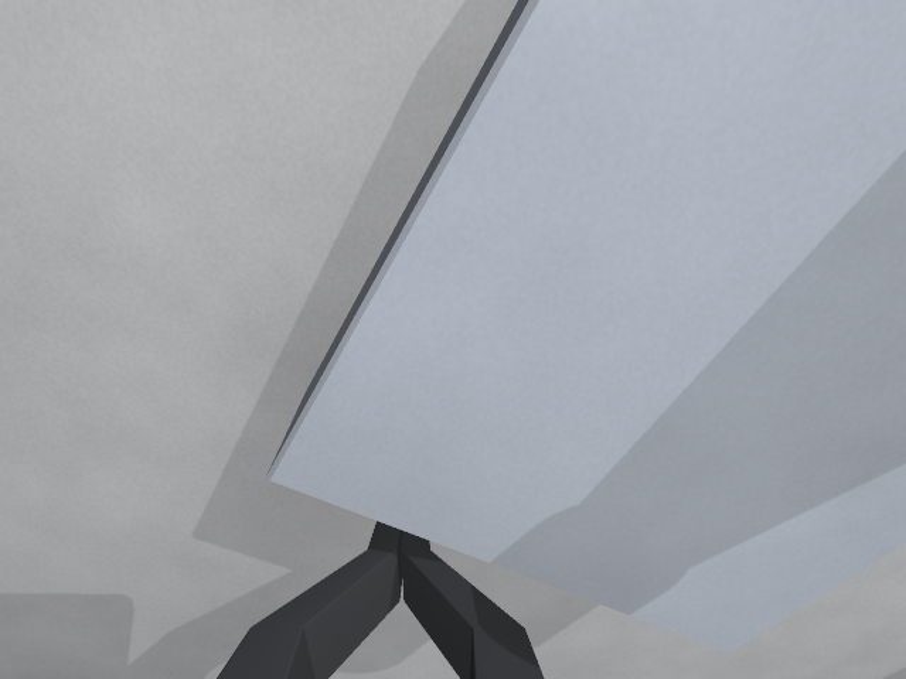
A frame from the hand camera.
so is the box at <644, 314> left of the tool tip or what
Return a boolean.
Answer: False
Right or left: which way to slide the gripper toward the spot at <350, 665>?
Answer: left
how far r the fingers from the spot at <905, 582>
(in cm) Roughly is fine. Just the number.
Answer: 15
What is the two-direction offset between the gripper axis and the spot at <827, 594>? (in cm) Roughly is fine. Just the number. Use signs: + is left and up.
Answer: -12, -4
